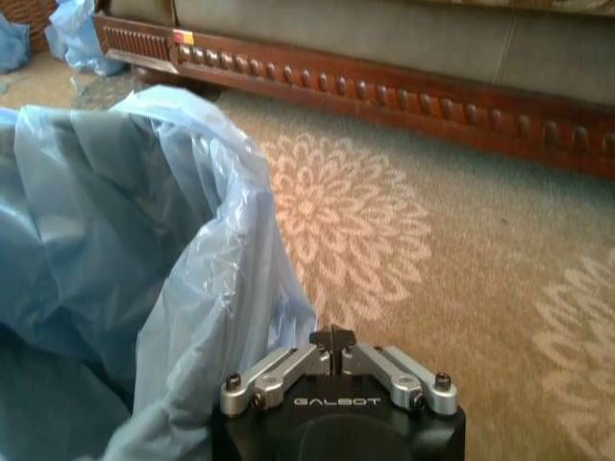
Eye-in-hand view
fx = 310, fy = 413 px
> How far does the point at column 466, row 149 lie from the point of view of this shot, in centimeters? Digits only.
71.0
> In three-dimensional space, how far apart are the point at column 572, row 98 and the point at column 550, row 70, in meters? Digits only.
0.050
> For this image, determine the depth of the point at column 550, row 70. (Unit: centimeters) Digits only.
47.7
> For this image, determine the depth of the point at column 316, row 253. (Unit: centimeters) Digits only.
51.5
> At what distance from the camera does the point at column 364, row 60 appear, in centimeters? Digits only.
58.2
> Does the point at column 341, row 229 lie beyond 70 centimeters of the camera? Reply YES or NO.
NO
